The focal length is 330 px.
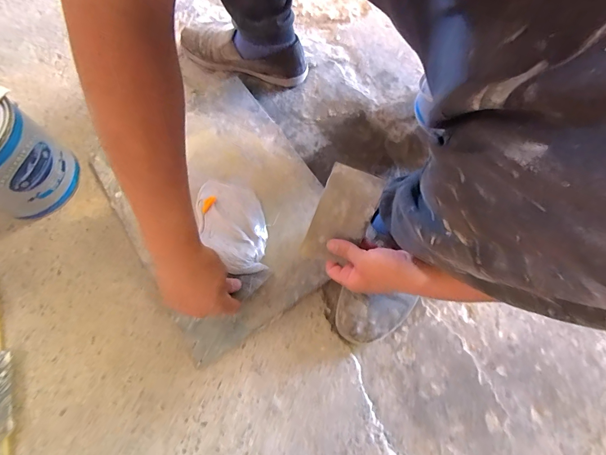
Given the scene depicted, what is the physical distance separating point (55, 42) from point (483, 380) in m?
1.084

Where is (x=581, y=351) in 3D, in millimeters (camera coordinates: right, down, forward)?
(434, 192, 538)

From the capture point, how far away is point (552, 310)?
7.88 inches

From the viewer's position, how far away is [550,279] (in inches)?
6.58

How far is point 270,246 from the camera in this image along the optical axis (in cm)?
54.4

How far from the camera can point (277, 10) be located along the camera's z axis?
1.785 ft

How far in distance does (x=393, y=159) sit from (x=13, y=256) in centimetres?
69.6

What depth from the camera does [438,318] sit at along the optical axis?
0.539m

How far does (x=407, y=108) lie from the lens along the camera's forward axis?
664 millimetres

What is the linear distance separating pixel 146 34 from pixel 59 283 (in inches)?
18.09

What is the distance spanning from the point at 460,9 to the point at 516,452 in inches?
22.56

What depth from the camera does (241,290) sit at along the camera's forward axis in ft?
1.636

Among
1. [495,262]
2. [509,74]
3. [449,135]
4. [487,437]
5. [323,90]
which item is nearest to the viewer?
[509,74]

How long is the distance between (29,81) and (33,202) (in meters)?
0.332

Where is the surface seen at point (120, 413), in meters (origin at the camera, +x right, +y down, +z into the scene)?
(-0.264, 0.266, 0.471)

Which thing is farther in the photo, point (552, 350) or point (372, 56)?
point (372, 56)

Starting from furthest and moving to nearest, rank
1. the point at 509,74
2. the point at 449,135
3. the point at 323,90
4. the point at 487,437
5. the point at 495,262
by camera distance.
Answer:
the point at 323,90, the point at 487,437, the point at 449,135, the point at 495,262, the point at 509,74

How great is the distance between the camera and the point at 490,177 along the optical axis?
17.5cm

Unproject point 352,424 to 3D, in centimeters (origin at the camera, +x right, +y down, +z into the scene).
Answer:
(7.0, 28.1, 48.3)

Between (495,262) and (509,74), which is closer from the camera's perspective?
(509,74)

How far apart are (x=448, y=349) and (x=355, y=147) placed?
1.253 ft

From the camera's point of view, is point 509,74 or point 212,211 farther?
point 212,211

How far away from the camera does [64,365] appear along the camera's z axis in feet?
1.606
